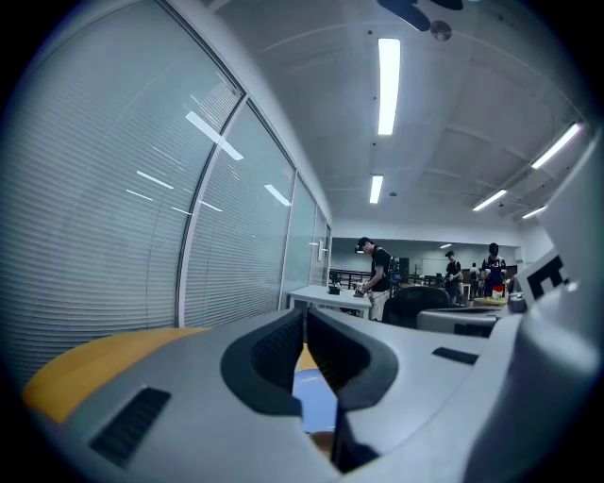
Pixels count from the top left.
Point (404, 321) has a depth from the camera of 0.622 m.
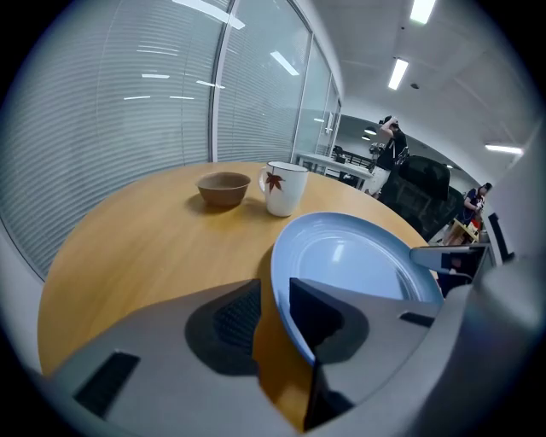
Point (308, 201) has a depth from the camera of 0.338 m.
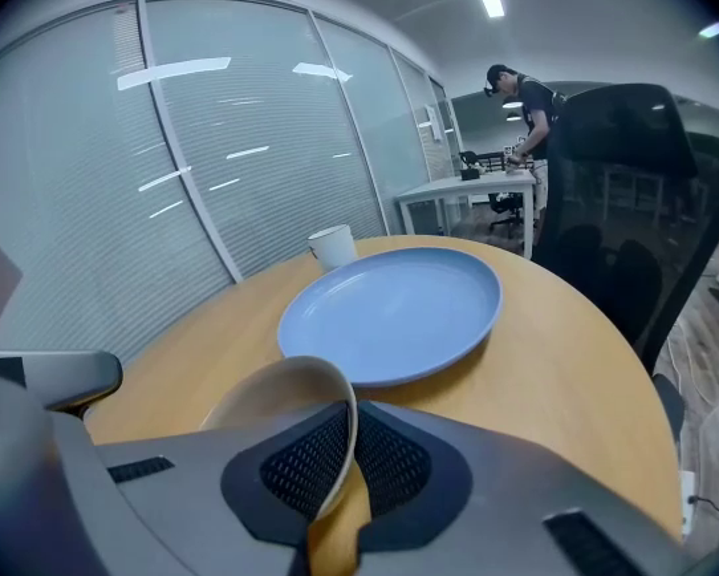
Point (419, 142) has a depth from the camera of 1.846 m.
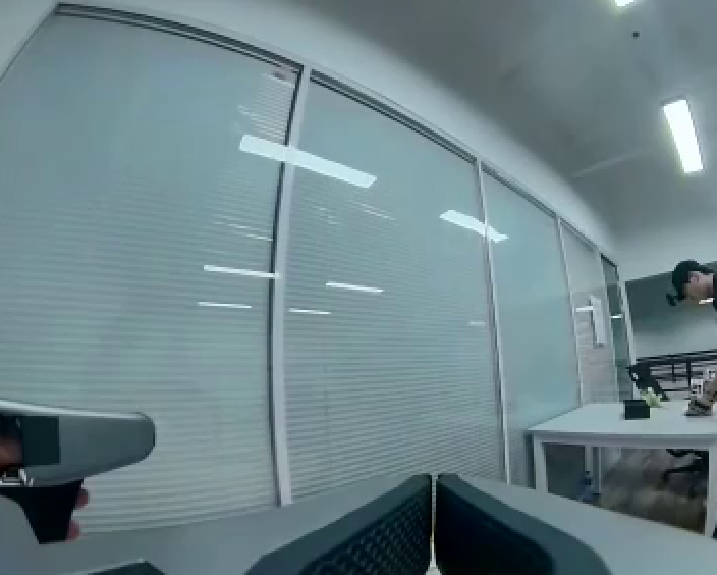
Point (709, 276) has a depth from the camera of 0.910 m.
